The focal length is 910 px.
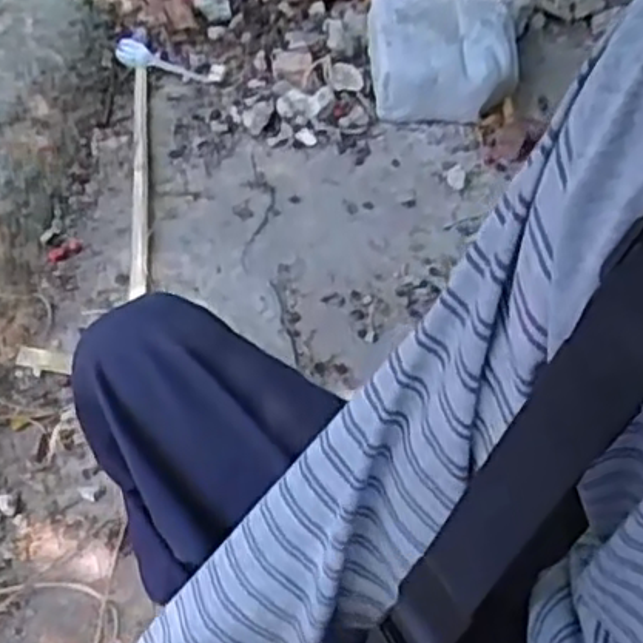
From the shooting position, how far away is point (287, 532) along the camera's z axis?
1.755 ft

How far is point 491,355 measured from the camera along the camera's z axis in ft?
1.295

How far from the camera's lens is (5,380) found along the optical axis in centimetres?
111.1

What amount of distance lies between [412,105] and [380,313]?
0.400m

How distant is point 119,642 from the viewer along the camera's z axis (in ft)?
3.049

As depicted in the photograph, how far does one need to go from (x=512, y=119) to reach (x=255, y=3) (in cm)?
49.9

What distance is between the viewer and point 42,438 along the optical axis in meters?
1.072

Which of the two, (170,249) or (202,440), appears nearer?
(202,440)

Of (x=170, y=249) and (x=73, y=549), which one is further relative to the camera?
(x=170, y=249)

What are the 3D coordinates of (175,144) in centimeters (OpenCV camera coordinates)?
(-22.9, -27.3, 145.2)

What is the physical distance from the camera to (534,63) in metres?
1.715

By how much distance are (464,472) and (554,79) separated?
142.6cm

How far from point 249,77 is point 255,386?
102.3cm

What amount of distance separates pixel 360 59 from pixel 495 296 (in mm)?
1313

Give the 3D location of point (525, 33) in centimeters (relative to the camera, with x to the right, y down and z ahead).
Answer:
(36.0, -50.7, 171.6)

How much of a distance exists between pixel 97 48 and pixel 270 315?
1.932 feet

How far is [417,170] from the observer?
149.1 centimetres

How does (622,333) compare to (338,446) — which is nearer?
(622,333)

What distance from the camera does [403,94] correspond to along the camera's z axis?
4.892ft

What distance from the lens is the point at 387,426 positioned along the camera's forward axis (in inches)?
18.07

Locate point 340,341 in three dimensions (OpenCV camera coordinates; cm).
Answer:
(2.4, 2.8, 123.6)

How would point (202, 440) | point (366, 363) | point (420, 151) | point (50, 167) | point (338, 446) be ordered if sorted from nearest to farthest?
point (338, 446), point (202, 440), point (366, 363), point (50, 167), point (420, 151)

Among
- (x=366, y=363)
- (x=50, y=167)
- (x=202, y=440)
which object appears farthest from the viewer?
(x=50, y=167)
